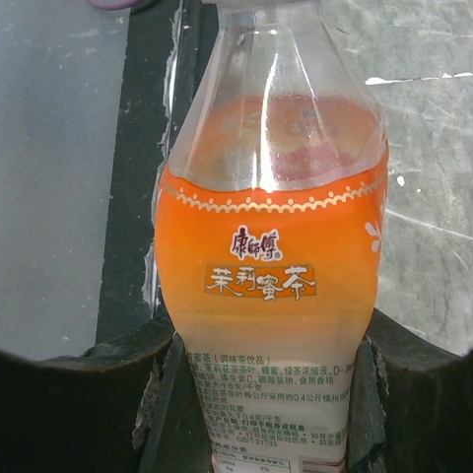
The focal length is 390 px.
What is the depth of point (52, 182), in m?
0.364
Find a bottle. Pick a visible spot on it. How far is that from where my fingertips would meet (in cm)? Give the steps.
Where the fingertips would meet: pixel (280, 283), depth ~ 14.9 cm
Bottle: pixel (274, 179), depth ~ 8.0 cm
Ahead = object depth - fingertip depth = 8.0 - 14.9 = -6.9 cm
Right of the fingertips ~ 0.1 cm
Down from the fingertips ~ -3.0 cm
Straight-line distance = sqrt(ahead**2 + right**2 + down**2) = sqrt((-6.9)**2 + 0.1**2 + (-3.0)**2) = 7.5 cm
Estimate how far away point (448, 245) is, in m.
0.279
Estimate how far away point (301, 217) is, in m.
0.079
